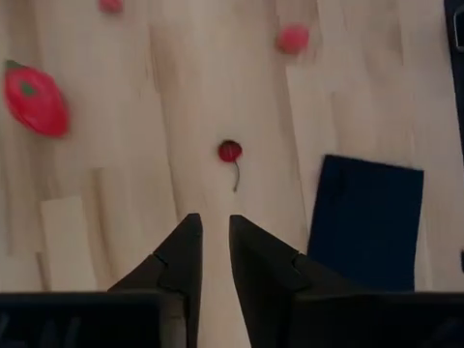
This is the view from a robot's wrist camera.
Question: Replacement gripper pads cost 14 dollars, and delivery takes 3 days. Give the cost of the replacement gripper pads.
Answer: 14 dollars

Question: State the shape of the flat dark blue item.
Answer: Roughly rectangular

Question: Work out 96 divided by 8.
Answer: 12

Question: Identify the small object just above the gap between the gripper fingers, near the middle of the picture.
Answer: It is a dark red cherry with a thin stem.

Question: is the stemmed cherry near x=230, y=151 left of the jaws
(yes/no)
Answer: no

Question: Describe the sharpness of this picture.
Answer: Soft and somewhat blurry

